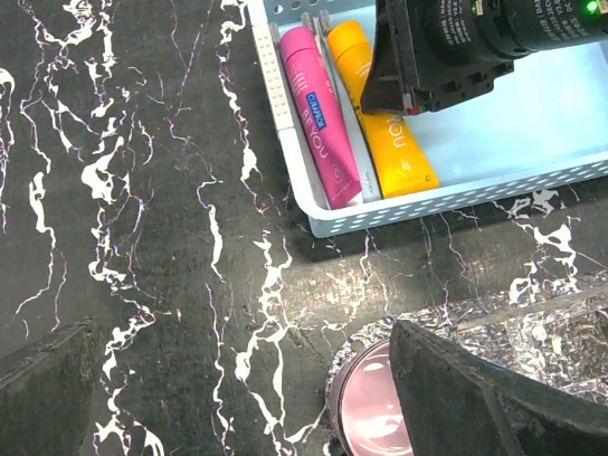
Give the horizontal offset in the image from the fingertips to the tray near x=598, y=106.
Answer: right by 279 millimetres
How should I move, left or right, to get my gripper in line with the yellow tube near x=405, y=170?
Answer: right
The gripper tips — how far from the pink tube near x=315, y=100?
Answer: 269 millimetres
What's the distance from my viewpoint to the yellow tube near x=405, y=170?
Answer: 366 millimetres
